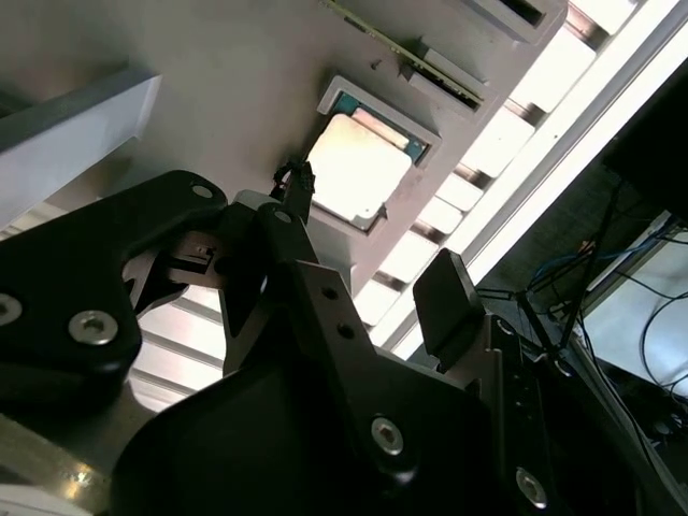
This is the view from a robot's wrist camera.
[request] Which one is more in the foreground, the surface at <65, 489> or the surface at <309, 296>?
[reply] surface at <65, 489>
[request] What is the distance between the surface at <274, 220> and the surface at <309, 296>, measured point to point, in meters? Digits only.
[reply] 0.033
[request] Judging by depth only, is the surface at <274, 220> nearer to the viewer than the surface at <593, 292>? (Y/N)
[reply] Y
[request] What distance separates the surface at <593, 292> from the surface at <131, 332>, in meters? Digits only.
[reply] 1.371
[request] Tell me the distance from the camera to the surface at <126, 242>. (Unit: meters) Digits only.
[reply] 0.083
